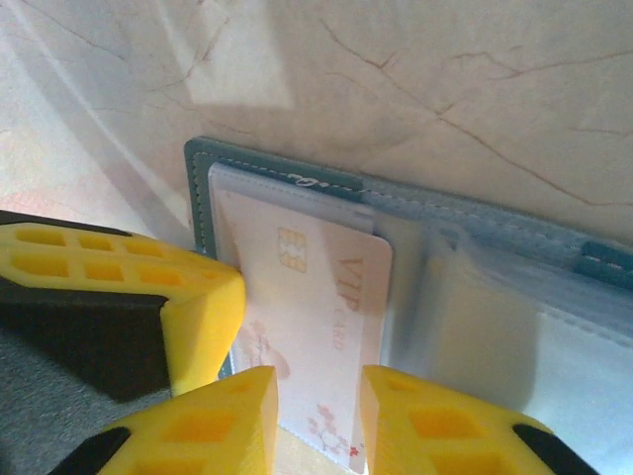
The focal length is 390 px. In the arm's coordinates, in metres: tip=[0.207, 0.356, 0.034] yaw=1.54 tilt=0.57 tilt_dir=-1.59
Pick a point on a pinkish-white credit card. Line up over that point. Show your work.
Pinkish-white credit card: pixel (316, 287)
Going straight down, the gripper lands at: (348, 348)
Offset right in the picture ~ -0.010 m
Offset up in the picture ~ 0.016 m
Picture right, in the arm's axes = (cos(yaw), sin(yaw)) = (cos(1.54), sin(1.54)) = (0.031, 1.000)
Picture up, in the arm's axes = (-sin(yaw), cos(yaw)) = (-1.000, 0.031)
Move = offset right * picture right + offset up * picture up = -0.010 * (0.031, 1.000) + 0.016 * (-1.000, 0.031) = (-0.016, -0.010) m
Target = tip + move = (0.207, 0.356) + (-0.016, -0.010) = (0.191, 0.346) m
Length of the move = sqrt((-0.016)**2 + (-0.010)**2) = 0.019 m
Lined up already (within 0.02 m)? 0.019 < 0.02, so yes
